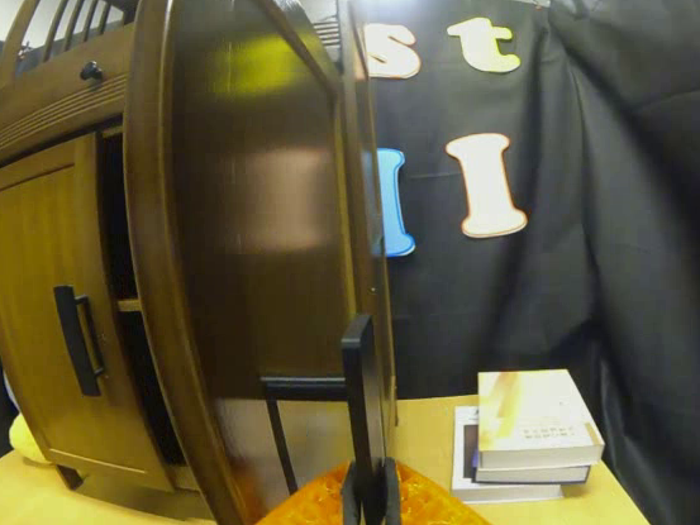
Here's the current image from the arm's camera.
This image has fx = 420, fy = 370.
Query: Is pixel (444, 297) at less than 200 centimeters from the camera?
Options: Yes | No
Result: Yes
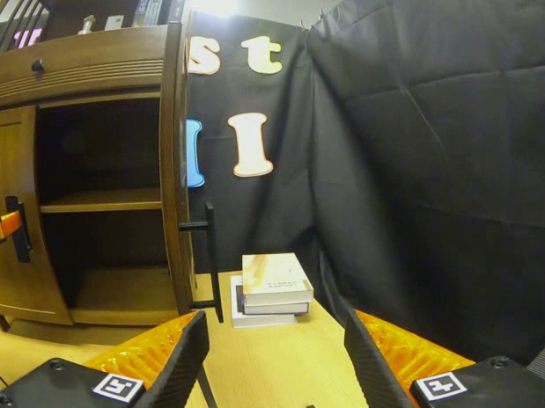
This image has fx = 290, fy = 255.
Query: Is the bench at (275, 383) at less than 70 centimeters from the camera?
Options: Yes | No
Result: Yes
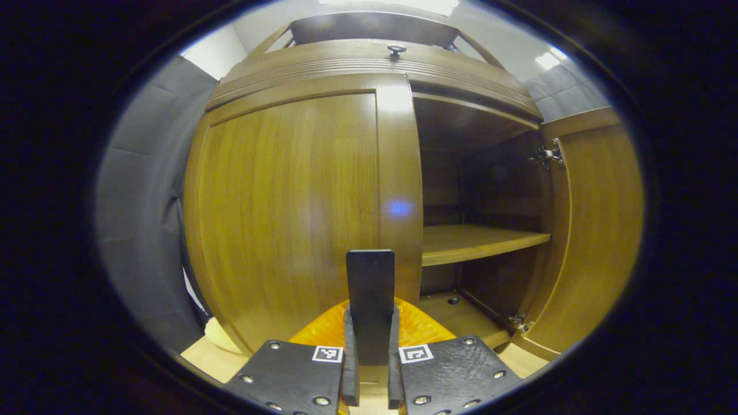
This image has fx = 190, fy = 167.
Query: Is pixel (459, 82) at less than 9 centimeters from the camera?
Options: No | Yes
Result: No
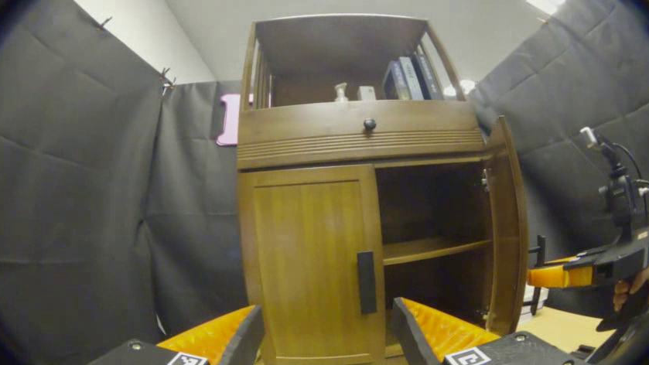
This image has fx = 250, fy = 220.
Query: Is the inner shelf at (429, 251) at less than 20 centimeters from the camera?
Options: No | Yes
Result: No
